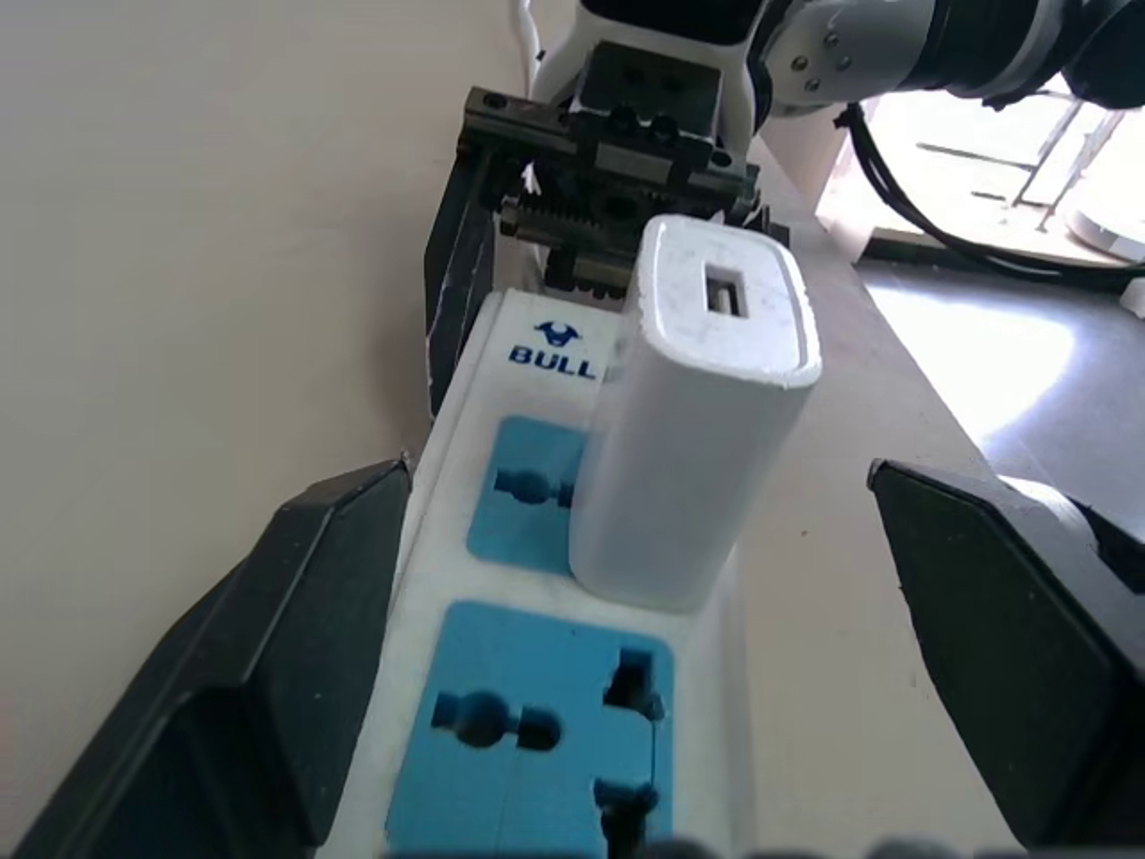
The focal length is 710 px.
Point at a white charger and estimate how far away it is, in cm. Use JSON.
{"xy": [712, 371], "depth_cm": 8.5}
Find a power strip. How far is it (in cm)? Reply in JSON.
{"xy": [539, 349], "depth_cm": 15.0}
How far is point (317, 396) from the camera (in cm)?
17.6
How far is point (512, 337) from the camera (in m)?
0.152
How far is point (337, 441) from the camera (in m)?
0.167
